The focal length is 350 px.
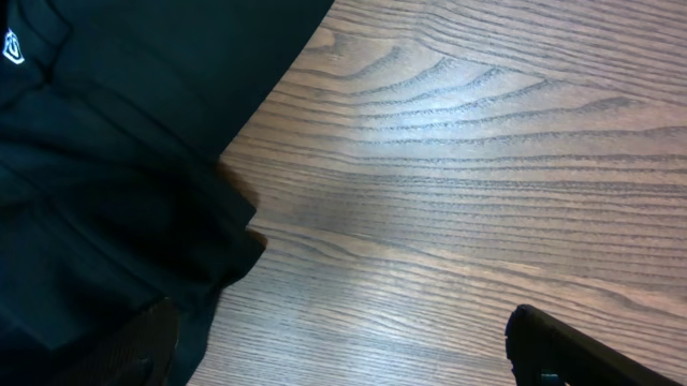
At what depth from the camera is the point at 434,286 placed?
0.780ft

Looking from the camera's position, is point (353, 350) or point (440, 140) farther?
point (353, 350)

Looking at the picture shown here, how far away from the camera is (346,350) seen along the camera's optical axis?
0.25 meters

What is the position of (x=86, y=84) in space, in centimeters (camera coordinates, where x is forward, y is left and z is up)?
(19.2, 14.4, 6.1)

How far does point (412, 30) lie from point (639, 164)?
0.17 m

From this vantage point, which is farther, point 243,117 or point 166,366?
point 243,117

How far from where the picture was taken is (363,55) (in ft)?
0.69

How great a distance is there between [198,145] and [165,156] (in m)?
0.02

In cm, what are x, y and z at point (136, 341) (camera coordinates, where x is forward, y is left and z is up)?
(7.7, 4.6, -3.3)

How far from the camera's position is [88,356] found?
0.06 metres

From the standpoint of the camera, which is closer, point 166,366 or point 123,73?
point 166,366

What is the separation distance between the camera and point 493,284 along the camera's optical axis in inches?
9.35

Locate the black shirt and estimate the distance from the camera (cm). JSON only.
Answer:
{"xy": [97, 161], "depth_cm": 19.0}

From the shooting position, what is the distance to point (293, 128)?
217 millimetres

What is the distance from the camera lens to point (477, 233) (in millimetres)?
230

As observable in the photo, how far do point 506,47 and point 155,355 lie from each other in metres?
0.23

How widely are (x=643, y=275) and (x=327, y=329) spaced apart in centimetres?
22.0

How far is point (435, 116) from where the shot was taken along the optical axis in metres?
0.22
